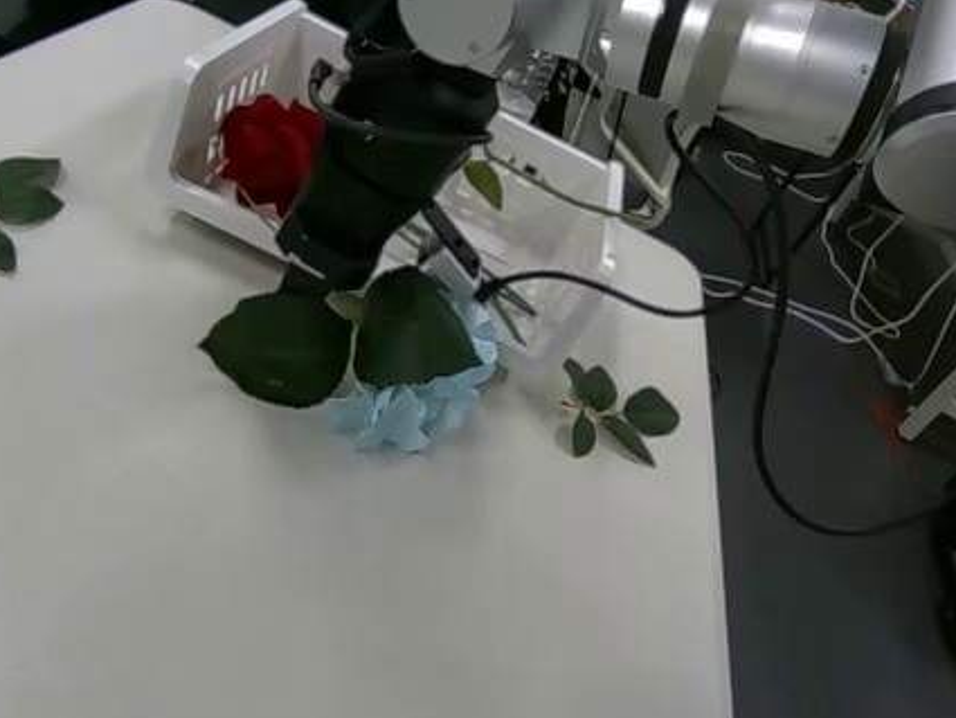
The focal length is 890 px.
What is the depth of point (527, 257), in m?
0.884
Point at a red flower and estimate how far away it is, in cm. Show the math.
Pixel: (271, 149)
Edge pixels: (244, 204), (281, 102)
Apparent size = √((281 − 244)² + (204 − 102)²) = 109 px
Real size ≈ 9.4 cm
Depth = focal length × real size / apparent size = 890 × 9.4 / 109 = 76.8 cm
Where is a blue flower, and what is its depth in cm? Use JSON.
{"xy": [415, 401], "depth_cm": 60.1}
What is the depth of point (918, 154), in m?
0.402
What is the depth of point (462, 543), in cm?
57.9
